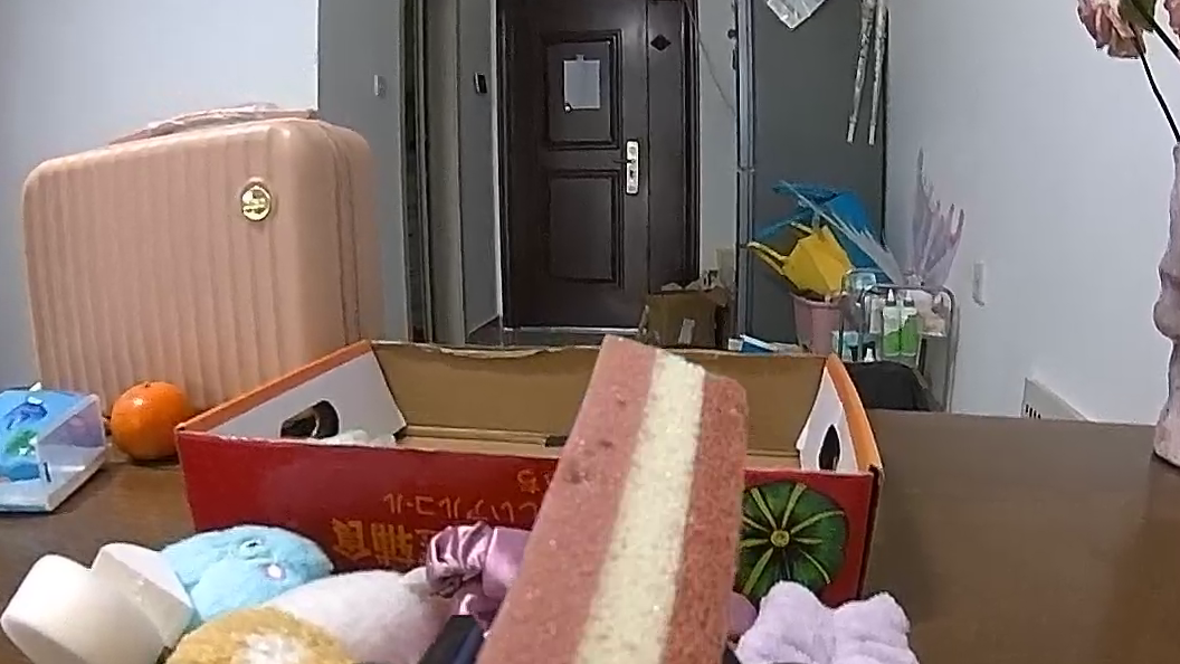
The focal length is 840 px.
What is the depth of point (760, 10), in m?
2.738
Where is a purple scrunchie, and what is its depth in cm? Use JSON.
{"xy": [477, 560], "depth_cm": 27.6}
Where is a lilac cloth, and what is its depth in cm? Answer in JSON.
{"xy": [835, 633], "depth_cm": 25.5}
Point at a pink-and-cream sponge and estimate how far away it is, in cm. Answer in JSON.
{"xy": [617, 582], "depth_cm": 10.7}
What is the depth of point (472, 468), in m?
0.347
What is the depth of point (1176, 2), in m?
0.326
